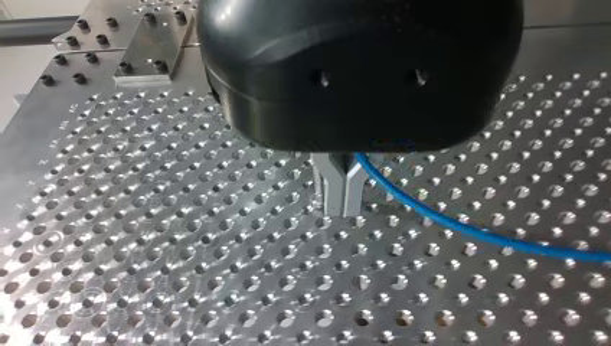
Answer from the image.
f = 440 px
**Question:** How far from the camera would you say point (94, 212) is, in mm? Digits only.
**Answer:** 286

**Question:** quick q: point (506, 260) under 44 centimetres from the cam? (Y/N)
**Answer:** Y.

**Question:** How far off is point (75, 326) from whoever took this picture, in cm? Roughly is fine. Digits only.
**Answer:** 24

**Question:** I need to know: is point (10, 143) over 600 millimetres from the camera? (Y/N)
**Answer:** N.

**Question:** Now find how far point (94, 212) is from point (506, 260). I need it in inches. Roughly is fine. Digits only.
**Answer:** 10

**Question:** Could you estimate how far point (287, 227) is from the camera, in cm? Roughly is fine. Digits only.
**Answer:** 27

